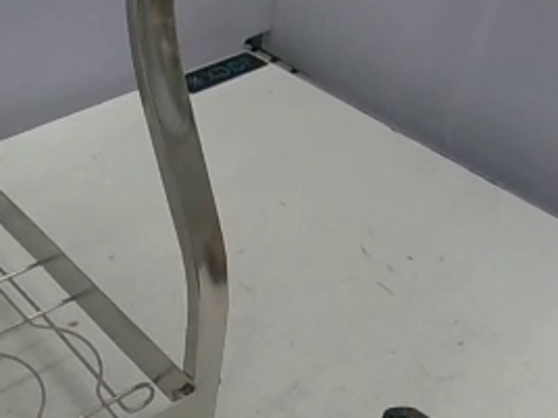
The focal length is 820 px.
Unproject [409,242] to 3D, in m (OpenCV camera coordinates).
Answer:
(0.101, 0.028, 0.666)

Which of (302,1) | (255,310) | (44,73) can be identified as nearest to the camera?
(255,310)

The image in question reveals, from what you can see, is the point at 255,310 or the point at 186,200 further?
the point at 255,310

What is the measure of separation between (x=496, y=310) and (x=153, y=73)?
36.0 cm

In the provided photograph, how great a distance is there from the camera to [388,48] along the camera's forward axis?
33.17 inches

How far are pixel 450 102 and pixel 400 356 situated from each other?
33.0 cm

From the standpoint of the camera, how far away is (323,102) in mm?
827

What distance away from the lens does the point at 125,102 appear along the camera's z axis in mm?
776

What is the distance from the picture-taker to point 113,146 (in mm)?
717

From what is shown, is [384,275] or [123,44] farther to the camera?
[123,44]

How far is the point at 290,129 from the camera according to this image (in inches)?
30.63

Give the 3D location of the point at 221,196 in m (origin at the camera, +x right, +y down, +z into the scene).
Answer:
(-0.048, -0.009, 0.681)

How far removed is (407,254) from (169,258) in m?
0.186

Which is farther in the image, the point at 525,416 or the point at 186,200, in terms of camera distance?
the point at 525,416

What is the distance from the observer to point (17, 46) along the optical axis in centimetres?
69.4

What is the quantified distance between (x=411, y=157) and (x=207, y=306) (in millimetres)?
418

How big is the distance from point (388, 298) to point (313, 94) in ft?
0.958

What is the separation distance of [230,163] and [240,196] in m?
0.047

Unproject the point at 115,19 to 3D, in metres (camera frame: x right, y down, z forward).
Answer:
(-0.149, -0.170, 0.759)

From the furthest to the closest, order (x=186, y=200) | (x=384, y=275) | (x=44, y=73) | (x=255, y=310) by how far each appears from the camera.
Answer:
1. (x=44, y=73)
2. (x=384, y=275)
3. (x=255, y=310)
4. (x=186, y=200)

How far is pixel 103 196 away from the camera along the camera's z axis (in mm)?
658

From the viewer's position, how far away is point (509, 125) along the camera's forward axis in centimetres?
78.0

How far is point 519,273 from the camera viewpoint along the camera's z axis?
0.653 metres
